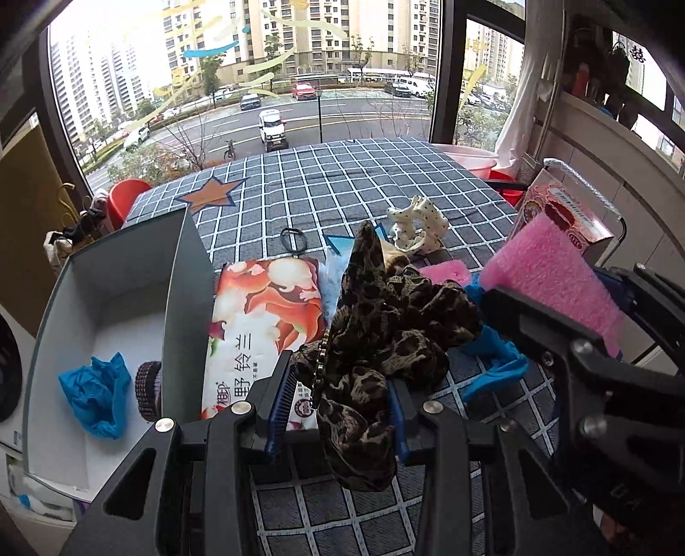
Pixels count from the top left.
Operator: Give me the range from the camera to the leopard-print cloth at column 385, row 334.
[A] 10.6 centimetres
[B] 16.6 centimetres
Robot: [A] 10.6 centimetres
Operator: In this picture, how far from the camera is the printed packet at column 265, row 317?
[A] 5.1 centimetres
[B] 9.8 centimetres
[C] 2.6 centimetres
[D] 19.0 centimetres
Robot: [D] 19.0 centimetres
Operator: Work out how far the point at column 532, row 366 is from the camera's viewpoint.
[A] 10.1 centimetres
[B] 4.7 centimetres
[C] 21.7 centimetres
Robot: [C] 21.7 centimetres
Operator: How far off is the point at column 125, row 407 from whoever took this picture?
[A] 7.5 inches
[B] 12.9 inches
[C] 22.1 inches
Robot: [A] 7.5 inches
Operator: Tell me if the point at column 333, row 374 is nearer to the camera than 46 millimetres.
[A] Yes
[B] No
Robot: [B] No
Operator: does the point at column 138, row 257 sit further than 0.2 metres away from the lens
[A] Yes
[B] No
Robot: [A] Yes
